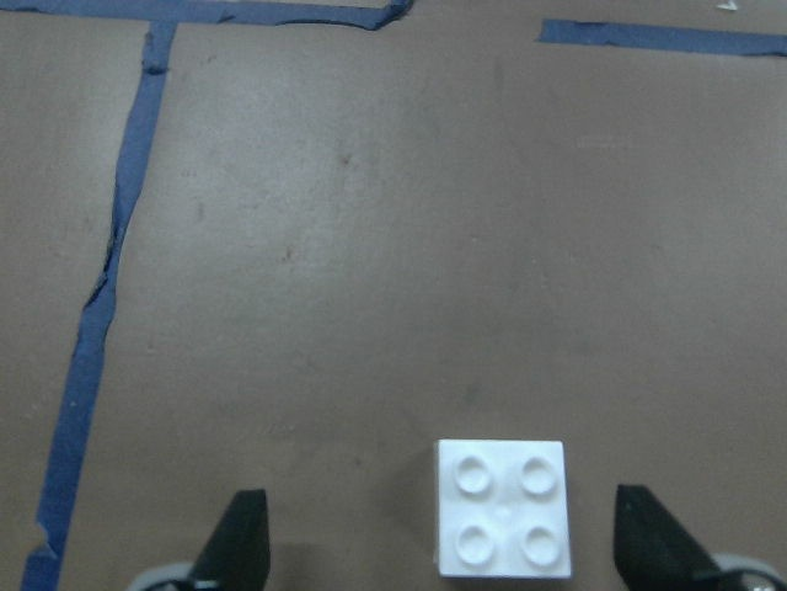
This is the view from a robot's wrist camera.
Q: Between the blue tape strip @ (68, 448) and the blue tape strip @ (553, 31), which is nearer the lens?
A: the blue tape strip @ (68, 448)
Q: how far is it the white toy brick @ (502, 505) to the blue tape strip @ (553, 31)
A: approximately 0.164m
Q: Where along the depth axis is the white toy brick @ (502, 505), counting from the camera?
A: approximately 0.142m
